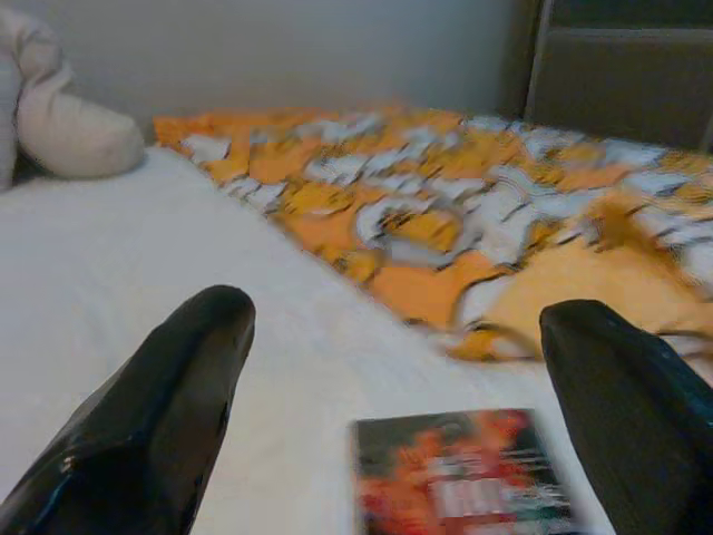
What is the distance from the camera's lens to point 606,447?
7.8 cm

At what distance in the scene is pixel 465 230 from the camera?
0.604 meters

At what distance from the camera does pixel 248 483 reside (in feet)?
1.007

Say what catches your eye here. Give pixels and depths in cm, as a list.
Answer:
- book (462, 480): 29.8 cm

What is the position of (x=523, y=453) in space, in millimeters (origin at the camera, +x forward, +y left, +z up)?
(317, -114, -130)

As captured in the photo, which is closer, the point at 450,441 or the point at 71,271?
the point at 450,441

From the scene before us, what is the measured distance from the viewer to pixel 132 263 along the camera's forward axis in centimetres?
56.5

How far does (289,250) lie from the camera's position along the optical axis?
23.39 inches

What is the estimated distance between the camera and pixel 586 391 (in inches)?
3.31

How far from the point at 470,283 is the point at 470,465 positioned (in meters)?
0.226

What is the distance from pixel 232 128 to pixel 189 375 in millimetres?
1048

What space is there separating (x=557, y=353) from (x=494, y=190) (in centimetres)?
67.9

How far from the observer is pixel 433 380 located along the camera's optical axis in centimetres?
39.0

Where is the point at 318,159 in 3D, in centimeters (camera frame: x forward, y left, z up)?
(88.6, 8.2, 21.0)

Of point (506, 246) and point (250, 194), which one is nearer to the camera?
point (506, 246)

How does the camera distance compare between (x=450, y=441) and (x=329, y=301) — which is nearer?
(x=450, y=441)

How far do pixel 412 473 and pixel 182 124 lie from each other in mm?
966

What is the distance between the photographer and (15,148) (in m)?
0.790
